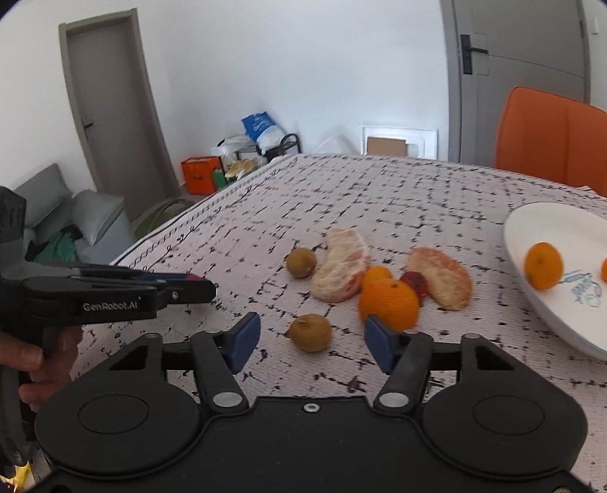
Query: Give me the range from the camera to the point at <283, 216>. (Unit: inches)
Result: Its depth is about 13.4 in.
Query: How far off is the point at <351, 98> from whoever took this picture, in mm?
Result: I'd estimate 1570 mm.
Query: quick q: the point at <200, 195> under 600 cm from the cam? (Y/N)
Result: Y
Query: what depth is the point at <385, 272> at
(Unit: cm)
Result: That's 21.0 cm.
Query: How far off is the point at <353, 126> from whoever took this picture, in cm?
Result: Close to 167.4 cm.
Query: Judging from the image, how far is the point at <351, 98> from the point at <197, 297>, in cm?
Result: roughly 172.6 cm
